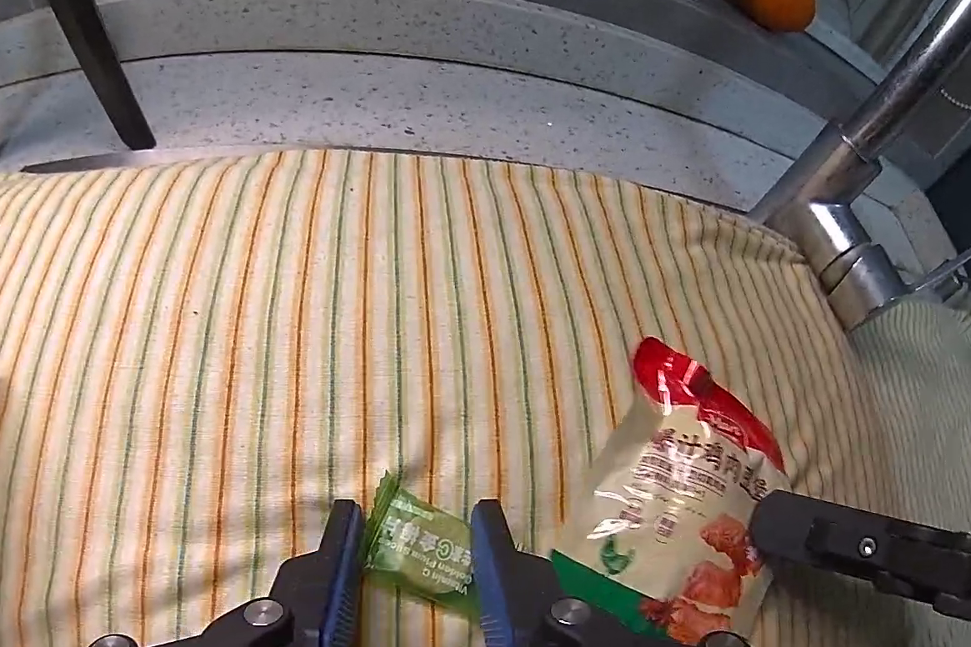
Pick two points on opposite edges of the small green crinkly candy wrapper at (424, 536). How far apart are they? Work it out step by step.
Physical size ≈ 2.2 cm
Endpoints: (398, 585), (439, 509)
Size in pixels = √((439 − 398)² + (585 − 509)²) = 86 px
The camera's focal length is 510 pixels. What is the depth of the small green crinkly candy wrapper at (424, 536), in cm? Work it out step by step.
Distance = focal length × physical size / size in pixels = 510 × 2.2 / 86 = 13.0 cm
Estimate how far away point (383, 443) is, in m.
0.133
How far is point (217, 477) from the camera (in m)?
0.122
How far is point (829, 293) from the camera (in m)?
0.187
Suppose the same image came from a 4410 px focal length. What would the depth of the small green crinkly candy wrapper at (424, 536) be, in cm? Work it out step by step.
Distance = focal length × physical size / size in pixels = 4410 × 2.2 / 86 = 112.8 cm
